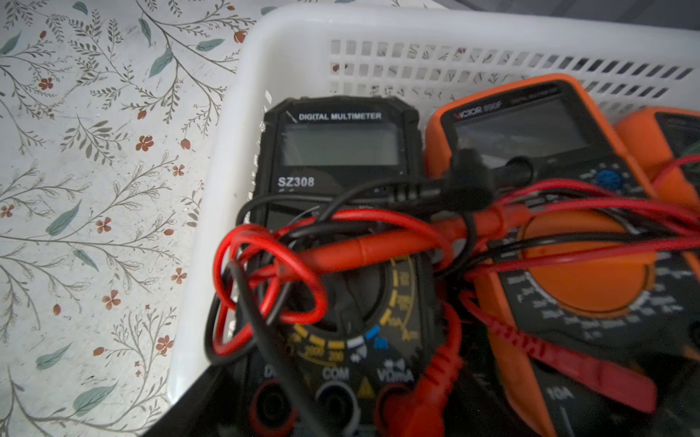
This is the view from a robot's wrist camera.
Q: Turn this picture through a full turn: is the white perforated basket at (226, 152) then on the left or right of it?
A: left
Q: Within the frame, could more equal-width items be lined up side by side to the left of the white perforated basket at (226, 152) than to its right?
A: no
